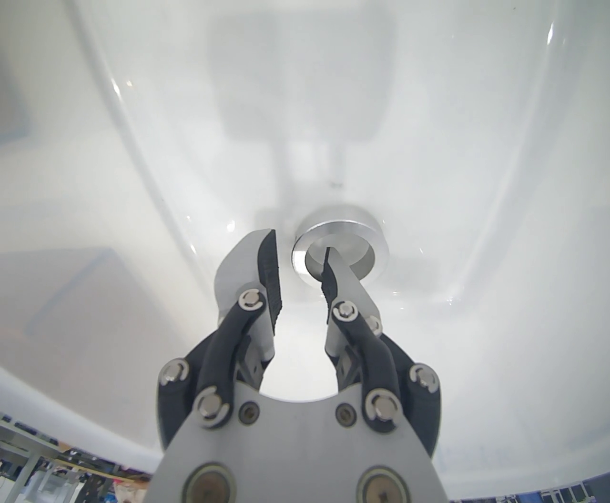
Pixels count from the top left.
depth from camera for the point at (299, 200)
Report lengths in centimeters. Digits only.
11.7

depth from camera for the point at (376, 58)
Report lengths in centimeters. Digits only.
7.9

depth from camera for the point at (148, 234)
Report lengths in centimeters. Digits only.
14.0

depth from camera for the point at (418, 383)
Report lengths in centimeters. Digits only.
6.9

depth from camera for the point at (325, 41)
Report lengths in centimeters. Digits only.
7.8

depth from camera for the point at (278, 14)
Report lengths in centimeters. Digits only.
7.4

